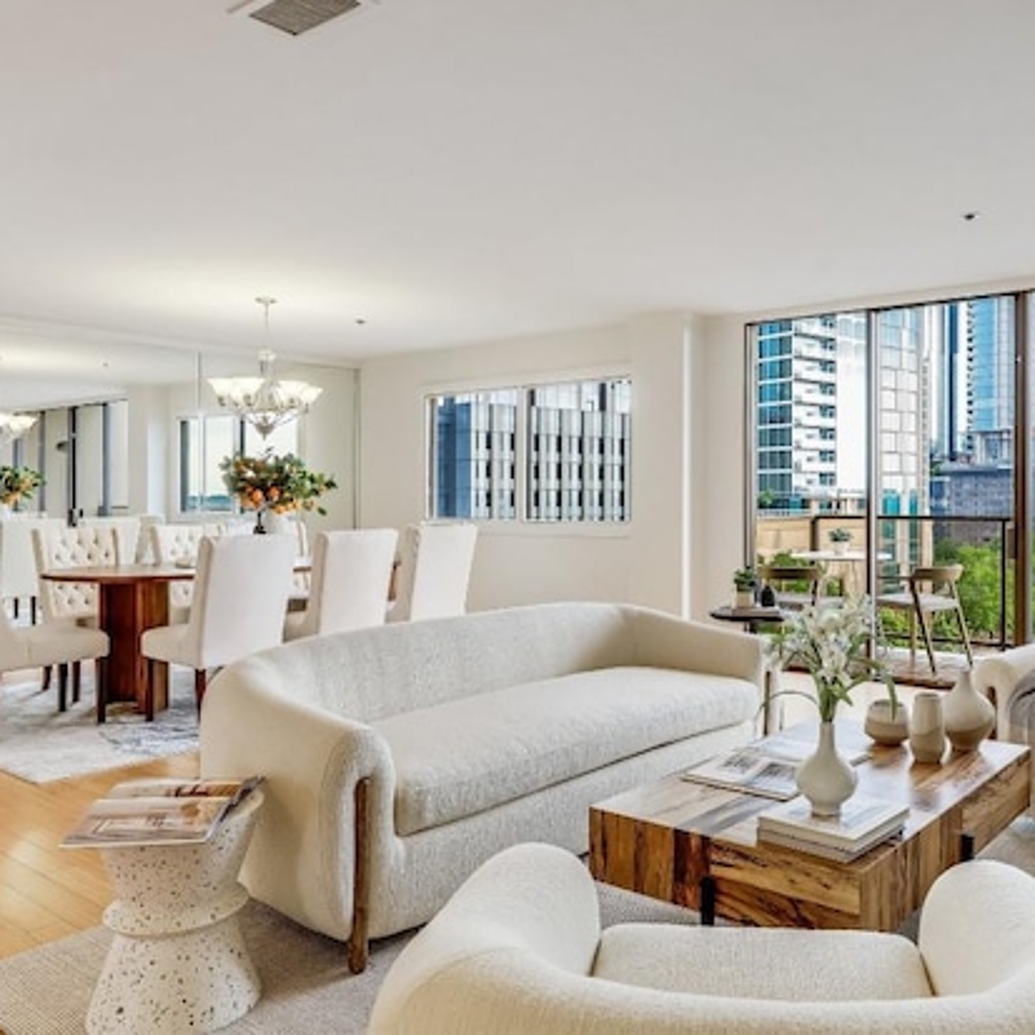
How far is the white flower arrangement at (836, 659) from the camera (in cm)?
227.3
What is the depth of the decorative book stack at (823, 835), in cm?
212.3
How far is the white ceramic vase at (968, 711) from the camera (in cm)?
288.1
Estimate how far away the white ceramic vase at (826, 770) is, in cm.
221.1
